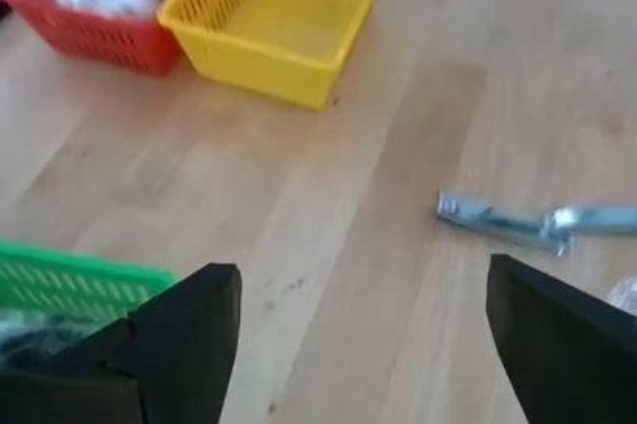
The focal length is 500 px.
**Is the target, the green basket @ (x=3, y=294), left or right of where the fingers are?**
left

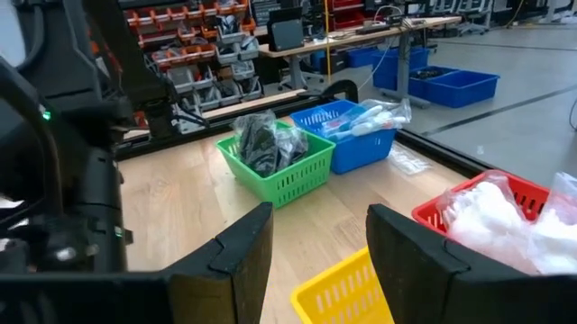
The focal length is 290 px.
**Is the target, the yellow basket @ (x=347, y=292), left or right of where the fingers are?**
right

